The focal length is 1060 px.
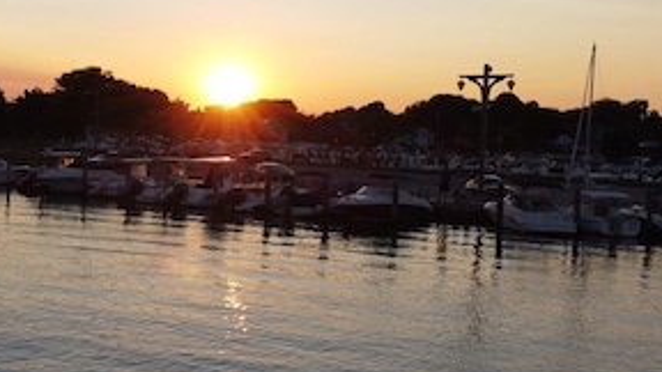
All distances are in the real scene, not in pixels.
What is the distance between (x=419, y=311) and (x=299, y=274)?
8842mm

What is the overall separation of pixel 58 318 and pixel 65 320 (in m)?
0.42

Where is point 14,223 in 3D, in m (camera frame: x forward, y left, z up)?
(59.78, 18.28, -2.21)

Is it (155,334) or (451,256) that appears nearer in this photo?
(155,334)

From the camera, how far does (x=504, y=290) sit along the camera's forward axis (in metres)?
42.3

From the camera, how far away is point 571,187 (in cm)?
8178

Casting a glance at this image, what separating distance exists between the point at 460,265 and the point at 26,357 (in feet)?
93.6

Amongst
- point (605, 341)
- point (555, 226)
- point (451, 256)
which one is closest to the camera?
point (605, 341)

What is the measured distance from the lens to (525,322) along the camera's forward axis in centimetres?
3484

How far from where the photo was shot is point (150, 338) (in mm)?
28094

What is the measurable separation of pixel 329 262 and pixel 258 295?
11175mm

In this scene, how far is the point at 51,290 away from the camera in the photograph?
116ft

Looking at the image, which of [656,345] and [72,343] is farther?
[656,345]

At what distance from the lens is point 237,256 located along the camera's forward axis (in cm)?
4914

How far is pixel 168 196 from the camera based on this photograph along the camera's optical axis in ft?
255

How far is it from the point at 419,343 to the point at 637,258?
31.3 metres

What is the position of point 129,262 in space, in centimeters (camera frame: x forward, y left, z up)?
(4432, 853, -328)

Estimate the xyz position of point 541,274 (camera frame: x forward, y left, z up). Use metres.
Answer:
(48.03, -9.16, -3.91)

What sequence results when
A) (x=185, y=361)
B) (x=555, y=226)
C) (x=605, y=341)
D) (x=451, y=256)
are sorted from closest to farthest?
(x=185, y=361)
(x=605, y=341)
(x=451, y=256)
(x=555, y=226)

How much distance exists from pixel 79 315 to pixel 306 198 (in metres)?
44.6

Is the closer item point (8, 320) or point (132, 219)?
point (8, 320)

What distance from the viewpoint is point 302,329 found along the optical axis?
30946 mm

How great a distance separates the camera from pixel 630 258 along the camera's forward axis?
5787 cm
